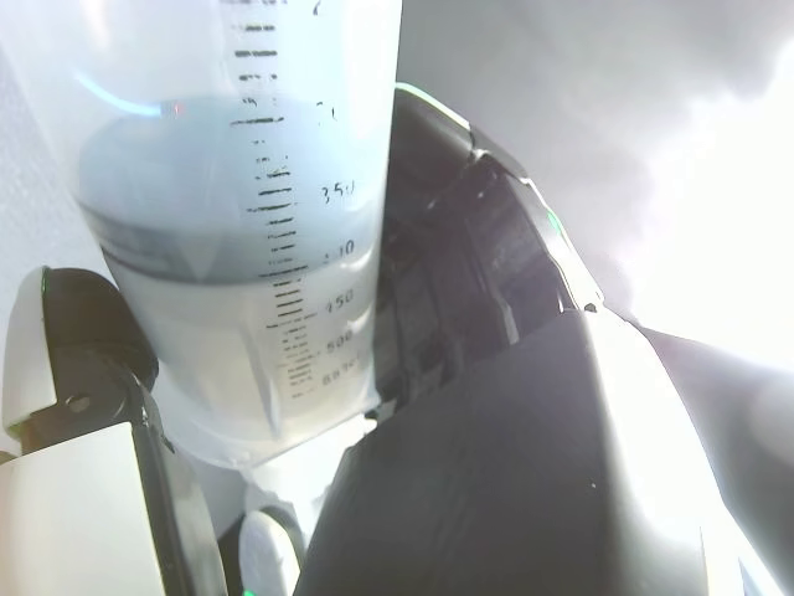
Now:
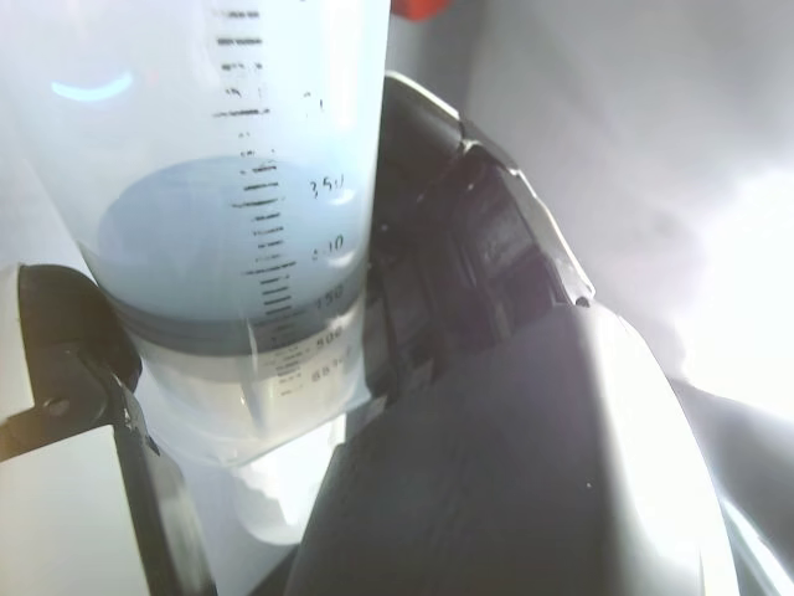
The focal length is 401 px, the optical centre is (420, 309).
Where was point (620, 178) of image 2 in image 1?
[576, 111]
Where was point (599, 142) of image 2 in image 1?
[553, 70]
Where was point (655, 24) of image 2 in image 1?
out of view
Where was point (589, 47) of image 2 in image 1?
out of view
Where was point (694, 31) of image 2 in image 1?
out of view
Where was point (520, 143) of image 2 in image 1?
[470, 74]
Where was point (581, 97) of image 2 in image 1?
[532, 19]
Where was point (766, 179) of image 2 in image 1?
[726, 108]
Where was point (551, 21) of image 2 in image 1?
out of view
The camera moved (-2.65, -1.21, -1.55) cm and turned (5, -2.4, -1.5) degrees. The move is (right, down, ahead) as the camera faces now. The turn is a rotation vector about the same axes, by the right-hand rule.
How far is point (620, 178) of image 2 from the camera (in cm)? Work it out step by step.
Same point in image 1: (576, 111)
Lens distortion: small
With the camera's turn undone = (576, 111) rotated by (-5, 2.4, 1.5) degrees = (594, 154)
Shift in x = 594 - 620 = -26 px
Pixels from centre = 594 - 420 = 174 px
Depth = (focal length * move right - pixels from centre * move ahead) / shift = (401 * (-2.65) - 174 * (-1.55)) / (-26) = (-1062.65 - (-269.7)) / (-26) = -792.95 / (-26) = 30.5 cm
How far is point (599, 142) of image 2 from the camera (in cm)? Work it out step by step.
Same point in image 1: (553, 70)
Lens distortion: small
With the camera's turn undone = (553, 70) rotated by (-5, 2.4, 1.5) degrees = (571, 116)
Shift in x = 571 - 599 = -28 px
Pixels from centre = 571 - 420 = 151 px
Depth = (focal length * move right - pixels from centre * move ahead) / shift = (401 * (-2.65) - 151 * (-1.55)) / (-28) = (-1062.65 - (-234.05)) / (-28) = -828.6 / (-28) = 29.6 cm
